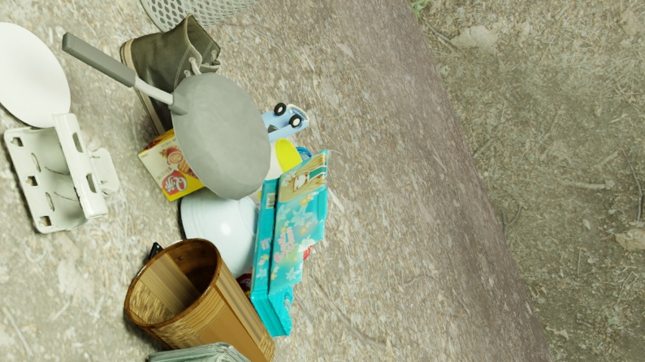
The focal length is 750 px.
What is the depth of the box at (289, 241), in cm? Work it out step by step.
Endpoints: (299, 164), (280, 336)
Real size ≈ 23.5 cm
Size in pixels = √((299 - 280)² + (336 - 164)²) = 173 px
Distance = focal length × real size / size in pixels = 750 × 23.5 / 173 = 101.9 cm
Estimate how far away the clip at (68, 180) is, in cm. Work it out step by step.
Endpoints: (56, 115), (93, 219)
Real size ≈ 12.6 cm
Size in pixels = √((93 - 56)² + (219 - 115)²) = 110 px
Distance = focal length × real size / size in pixels = 750 × 12.6 / 110 = 85.9 cm
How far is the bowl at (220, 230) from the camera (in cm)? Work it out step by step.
Endpoints: (235, 200), (236, 277)
Real size ≈ 11.1 cm
Size in pixels = √((236 - 235)² + (277 - 200)²) = 77 px
Distance = focal length × real size / size in pixels = 750 × 11.1 / 77 = 108.1 cm
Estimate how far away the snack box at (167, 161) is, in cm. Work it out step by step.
Endpoints: (154, 139), (185, 195)
Real size ≈ 8.9 cm
Size in pixels = √((185 - 154)² + (195 - 139)²) = 64 px
Distance = focal length × real size / size in pixels = 750 × 8.9 / 64 = 104.3 cm
